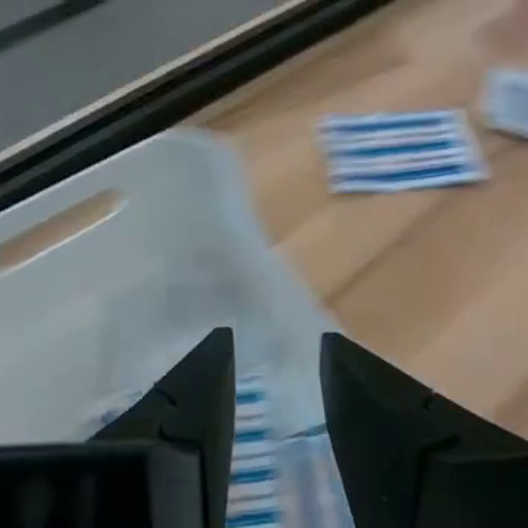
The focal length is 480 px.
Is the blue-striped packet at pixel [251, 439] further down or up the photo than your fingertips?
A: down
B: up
A
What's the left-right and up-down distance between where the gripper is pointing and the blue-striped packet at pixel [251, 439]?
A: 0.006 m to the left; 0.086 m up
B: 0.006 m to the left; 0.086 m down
B
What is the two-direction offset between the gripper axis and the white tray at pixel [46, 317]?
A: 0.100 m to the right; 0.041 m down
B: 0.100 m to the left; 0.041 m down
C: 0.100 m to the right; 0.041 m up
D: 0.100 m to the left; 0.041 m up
B
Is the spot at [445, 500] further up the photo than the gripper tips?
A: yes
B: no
B
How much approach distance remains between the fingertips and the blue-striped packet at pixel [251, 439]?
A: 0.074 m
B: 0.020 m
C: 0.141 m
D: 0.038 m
A
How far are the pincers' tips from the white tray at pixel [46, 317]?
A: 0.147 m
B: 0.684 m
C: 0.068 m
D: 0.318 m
A
